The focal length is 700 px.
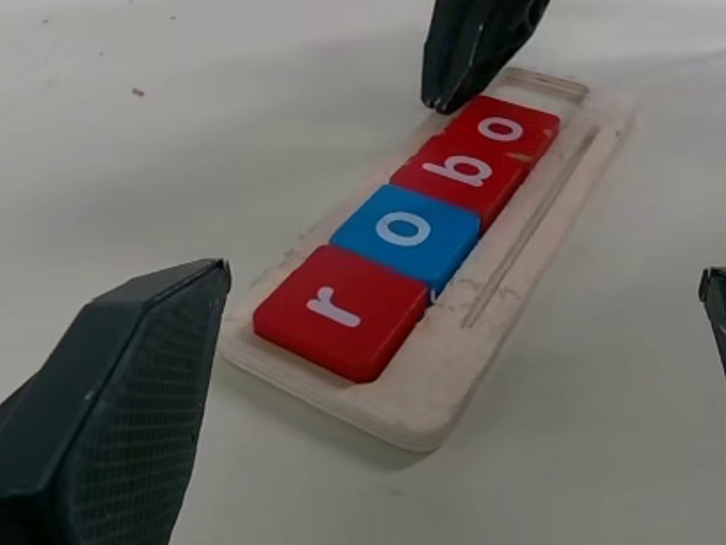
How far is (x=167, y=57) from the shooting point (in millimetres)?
263

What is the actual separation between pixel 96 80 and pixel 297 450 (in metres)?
0.171

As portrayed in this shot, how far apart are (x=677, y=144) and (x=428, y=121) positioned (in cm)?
8.2

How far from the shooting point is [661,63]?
257mm

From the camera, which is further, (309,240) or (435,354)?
(309,240)

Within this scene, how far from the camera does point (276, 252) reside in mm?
186

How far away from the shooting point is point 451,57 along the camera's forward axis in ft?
0.736

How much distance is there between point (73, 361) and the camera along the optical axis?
70 millimetres

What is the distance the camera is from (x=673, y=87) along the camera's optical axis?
0.798ft

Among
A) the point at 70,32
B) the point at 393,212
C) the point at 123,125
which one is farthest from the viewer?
the point at 70,32

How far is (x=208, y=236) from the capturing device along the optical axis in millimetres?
189

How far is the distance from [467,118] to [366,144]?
0.108ft

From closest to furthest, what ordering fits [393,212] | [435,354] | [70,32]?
[435,354]
[393,212]
[70,32]

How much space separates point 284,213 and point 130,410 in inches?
5.12

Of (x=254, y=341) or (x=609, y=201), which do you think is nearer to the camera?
(x=254, y=341)

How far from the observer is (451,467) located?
0.137m

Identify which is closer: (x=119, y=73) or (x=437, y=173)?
(x=437, y=173)

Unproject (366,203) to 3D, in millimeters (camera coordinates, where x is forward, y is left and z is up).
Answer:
(186, -1, 18)

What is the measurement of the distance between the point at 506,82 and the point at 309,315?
0.126 meters

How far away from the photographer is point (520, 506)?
0.130m

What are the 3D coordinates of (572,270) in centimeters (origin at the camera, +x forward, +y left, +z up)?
(17.8, -5.4, 0.0)

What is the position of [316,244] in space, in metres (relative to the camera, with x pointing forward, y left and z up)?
(0.181, 0.011, 0.007)

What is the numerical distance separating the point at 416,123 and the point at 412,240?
6.5cm
